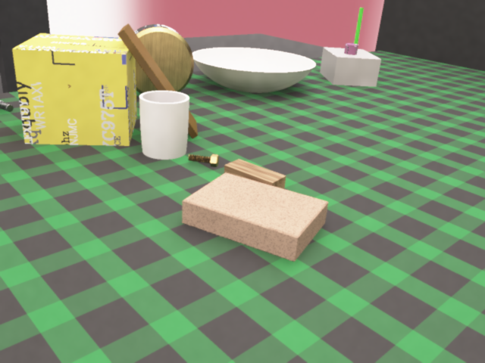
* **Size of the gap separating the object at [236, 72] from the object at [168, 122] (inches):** 7.1 in
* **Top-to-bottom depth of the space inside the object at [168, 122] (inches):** 1.9 in
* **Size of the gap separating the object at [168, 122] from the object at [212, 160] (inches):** 0.5 in
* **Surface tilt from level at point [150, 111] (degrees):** 90°
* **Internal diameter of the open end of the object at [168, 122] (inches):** 1.5 in
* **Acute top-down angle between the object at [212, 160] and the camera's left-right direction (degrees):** 10°
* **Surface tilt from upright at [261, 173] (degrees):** 89°
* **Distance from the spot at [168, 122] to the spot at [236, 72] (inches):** 8.7 in
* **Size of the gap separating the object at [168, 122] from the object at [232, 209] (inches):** 3.0 in
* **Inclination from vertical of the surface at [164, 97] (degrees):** 0°
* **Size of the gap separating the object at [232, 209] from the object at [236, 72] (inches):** 10.6 in
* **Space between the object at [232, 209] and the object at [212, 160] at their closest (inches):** 1.9 in
